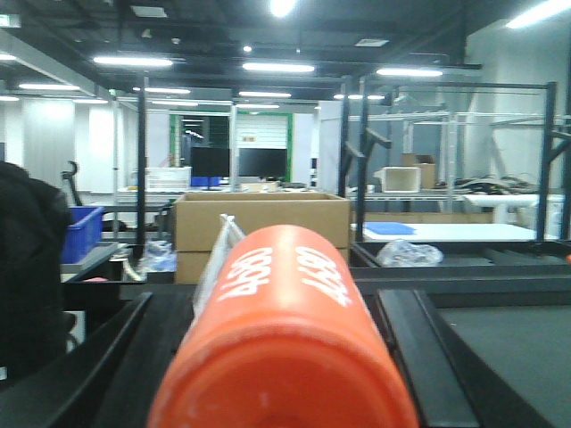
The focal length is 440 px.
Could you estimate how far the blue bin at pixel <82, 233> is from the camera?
164.8 centimeters
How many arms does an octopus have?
An octopus has eight arms.
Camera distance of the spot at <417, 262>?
181.9 centimeters
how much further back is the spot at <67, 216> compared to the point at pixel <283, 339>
110.8 centimeters
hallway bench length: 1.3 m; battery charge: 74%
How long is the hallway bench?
1.3 m
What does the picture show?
A shiny orange rounded object with white markings is held close to the camera in a workshop-like room with benches, monitors, cardboard boxes and bright ceiling lights.
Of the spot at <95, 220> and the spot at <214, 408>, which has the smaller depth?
the spot at <214, 408>
